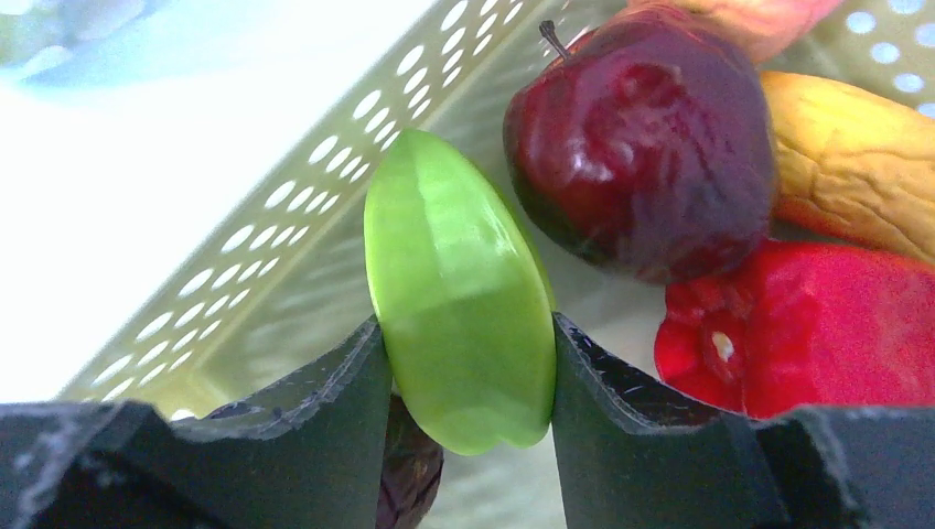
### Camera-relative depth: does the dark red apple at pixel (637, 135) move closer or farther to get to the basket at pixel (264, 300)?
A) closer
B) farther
B) farther

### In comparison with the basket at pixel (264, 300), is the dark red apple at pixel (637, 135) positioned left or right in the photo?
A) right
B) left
A) right

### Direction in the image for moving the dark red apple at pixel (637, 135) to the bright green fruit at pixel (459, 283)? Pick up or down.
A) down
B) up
A) down

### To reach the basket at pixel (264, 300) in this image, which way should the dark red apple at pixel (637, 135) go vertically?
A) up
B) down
B) down

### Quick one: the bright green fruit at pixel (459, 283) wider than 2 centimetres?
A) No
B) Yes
B) Yes

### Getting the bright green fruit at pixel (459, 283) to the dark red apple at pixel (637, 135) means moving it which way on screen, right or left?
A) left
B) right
B) right

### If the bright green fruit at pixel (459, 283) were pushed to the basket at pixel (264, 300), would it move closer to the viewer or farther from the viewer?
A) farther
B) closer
A) farther

